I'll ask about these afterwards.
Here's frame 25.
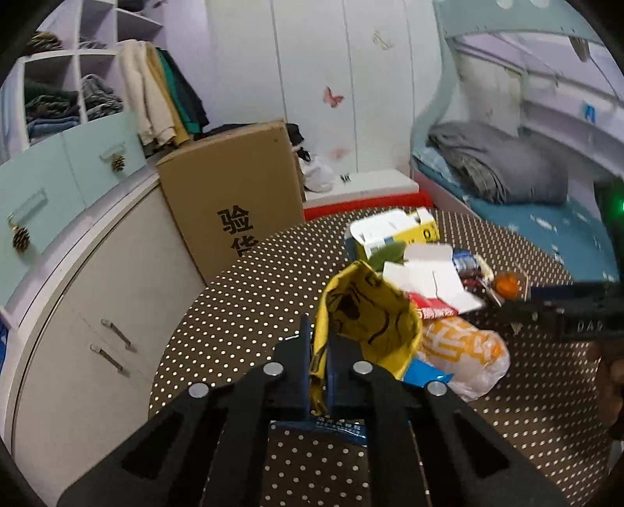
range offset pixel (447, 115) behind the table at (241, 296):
927 mm
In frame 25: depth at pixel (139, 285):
516 mm
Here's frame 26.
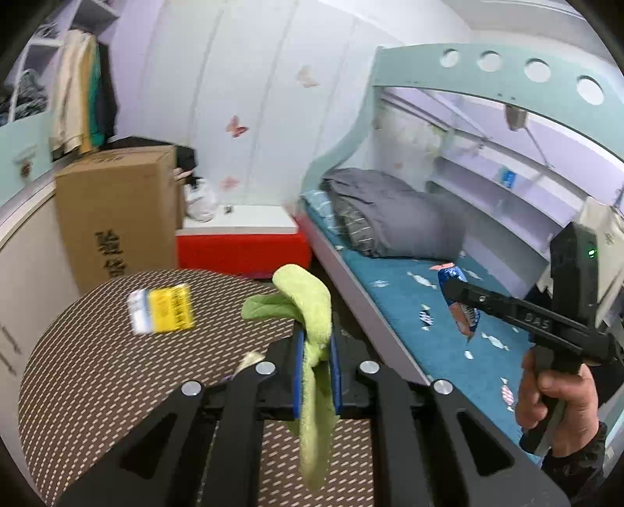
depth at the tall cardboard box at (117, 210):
567 mm
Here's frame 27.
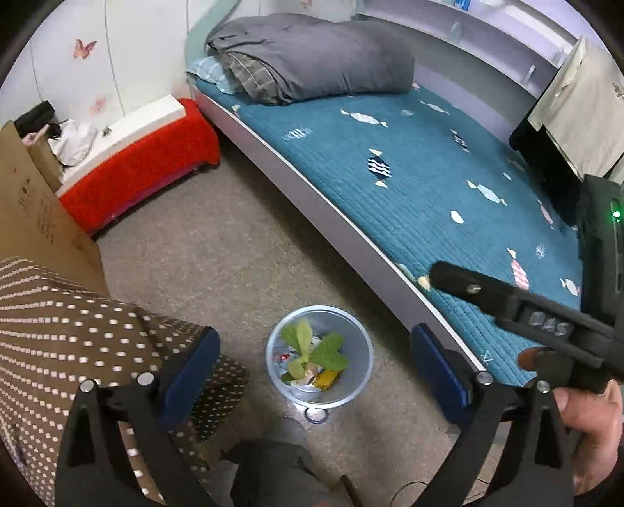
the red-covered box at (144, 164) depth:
779 mm
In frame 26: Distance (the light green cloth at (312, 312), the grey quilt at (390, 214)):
1149 mm
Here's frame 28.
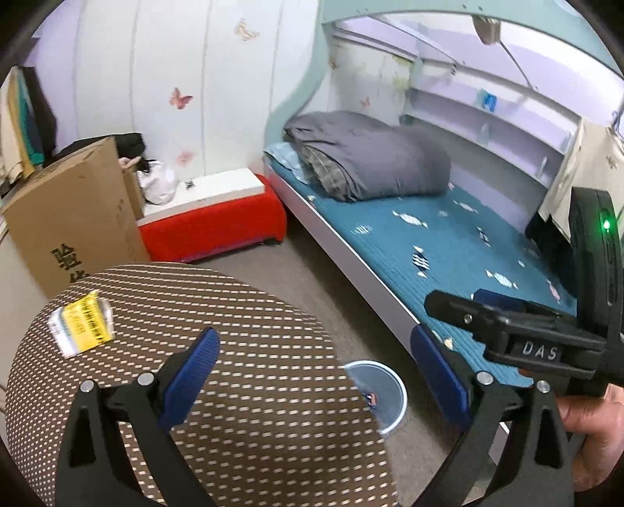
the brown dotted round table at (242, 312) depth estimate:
268 mm
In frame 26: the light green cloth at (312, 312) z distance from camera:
112 mm
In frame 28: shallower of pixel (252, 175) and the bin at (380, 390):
the bin at (380, 390)
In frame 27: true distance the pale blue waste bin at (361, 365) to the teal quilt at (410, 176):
521 mm
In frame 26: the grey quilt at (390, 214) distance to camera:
1162 mm
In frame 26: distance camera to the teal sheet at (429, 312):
926 mm
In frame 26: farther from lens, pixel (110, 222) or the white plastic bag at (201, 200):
the white plastic bag at (201, 200)
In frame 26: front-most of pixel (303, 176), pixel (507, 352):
pixel (507, 352)
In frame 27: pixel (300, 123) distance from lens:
659 mm
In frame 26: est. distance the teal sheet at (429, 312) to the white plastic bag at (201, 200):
1229 mm
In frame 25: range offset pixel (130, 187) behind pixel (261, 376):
546 mm
